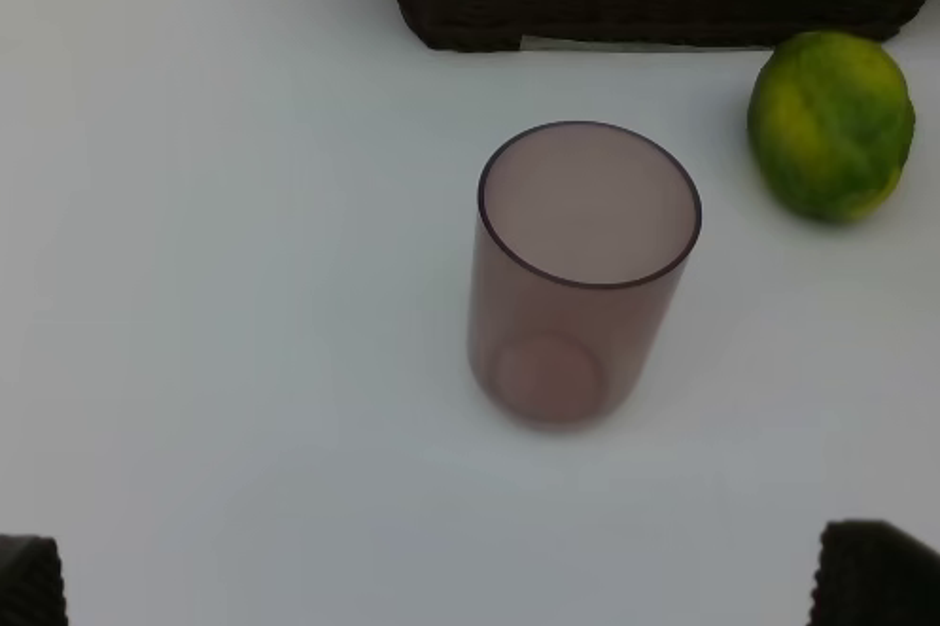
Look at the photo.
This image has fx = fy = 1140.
Input: Quick check: width of the mauve cup?
Output: ~6.2 cm
Input: How long is the mauve cup physically?
Output: ~10.4 cm
Input: Which is farther out, the green fruit or the mauve cup?
Output: The green fruit
